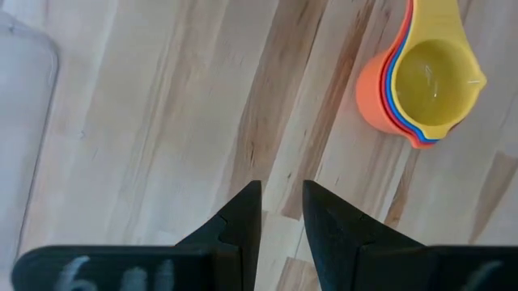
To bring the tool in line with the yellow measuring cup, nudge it right.
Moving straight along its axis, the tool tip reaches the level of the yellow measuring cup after 14cm.
